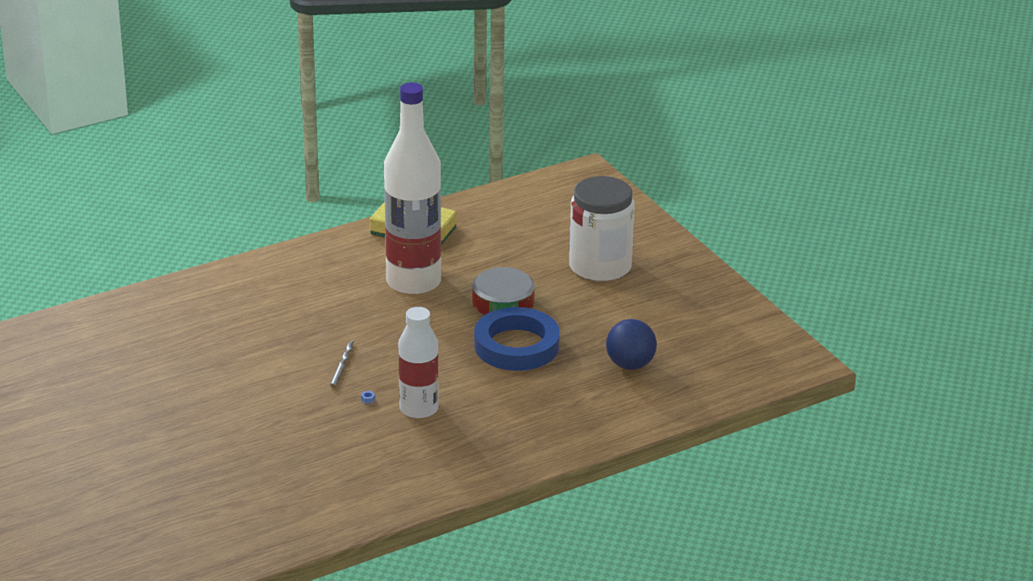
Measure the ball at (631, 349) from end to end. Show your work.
Physical size ~ 6.5 cm
Endpoints: (631, 319), (631, 369)
Apparent size = 369 - 319 = 50 px
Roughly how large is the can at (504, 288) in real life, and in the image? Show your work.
Physical size ~ 8.4 cm
Endpoints: (472, 293), (533, 285)
Apparent size = sqrt((533 - 472)**2 + (293 - 285)**2) = 62 px
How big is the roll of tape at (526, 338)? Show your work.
Physical size ~ 11.1 cm
Endpoints: (474, 338), (558, 338)
Apparent size = 558 - 474 = 84 px
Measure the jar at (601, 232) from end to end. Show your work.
Physical size ~ 14.5 cm
Endpoints: (600, 281), (603, 176)
Apparent size = sqrt((603 - 600)**2 + (281 - 176)**2) = 105 px
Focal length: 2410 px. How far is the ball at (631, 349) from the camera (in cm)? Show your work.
Depth = focal length * physical size / apparent size = 2410 * 6.5 / 50 = 313.3 cm
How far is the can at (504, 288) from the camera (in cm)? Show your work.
Depth = focal length * physical size / apparent size = 2410 * 8.4 / 62 = 326.5 cm
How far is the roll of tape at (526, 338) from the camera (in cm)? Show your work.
Depth = focal length * physical size / apparent size = 2410 * 11.1 / 84 = 318.5 cm
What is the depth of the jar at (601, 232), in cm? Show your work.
Depth = focal length * physical size / apparent size = 2410 * 14.5 / 105 = 332.8 cm
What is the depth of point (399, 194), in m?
3.221
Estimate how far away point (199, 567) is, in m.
2.818
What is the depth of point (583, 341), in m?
3.215
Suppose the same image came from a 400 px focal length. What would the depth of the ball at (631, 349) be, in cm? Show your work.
Depth = focal length * physical size / apparent size = 400 * 6.5 / 50 = 52.0 cm
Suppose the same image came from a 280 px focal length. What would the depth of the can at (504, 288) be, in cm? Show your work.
Depth = focal length * physical size / apparent size = 280 * 8.4 / 62 = 37.9 cm
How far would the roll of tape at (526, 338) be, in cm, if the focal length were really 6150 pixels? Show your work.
Depth = focal length * physical size / apparent size = 6150 * 11.1 / 84 = 812.7 cm
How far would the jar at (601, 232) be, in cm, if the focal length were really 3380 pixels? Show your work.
Depth = focal length * physical size / apparent size = 3380 * 14.5 / 105 = 466.8 cm
